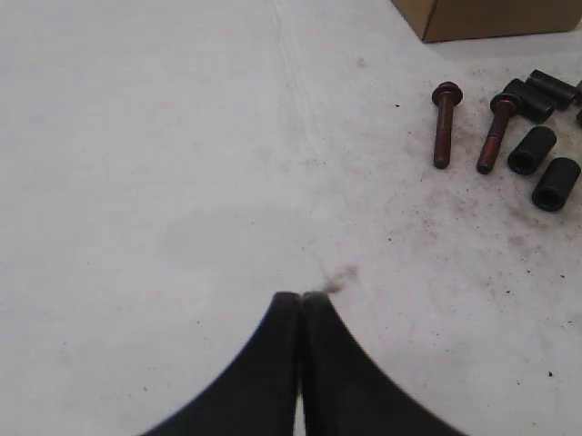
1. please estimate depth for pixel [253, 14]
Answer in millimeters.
392 mm.
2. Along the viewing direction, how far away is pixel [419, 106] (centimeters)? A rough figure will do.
32 cm.
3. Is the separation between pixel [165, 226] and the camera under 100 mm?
No.
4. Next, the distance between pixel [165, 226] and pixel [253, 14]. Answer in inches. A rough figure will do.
9 in.
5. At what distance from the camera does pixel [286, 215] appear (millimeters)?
252 mm.
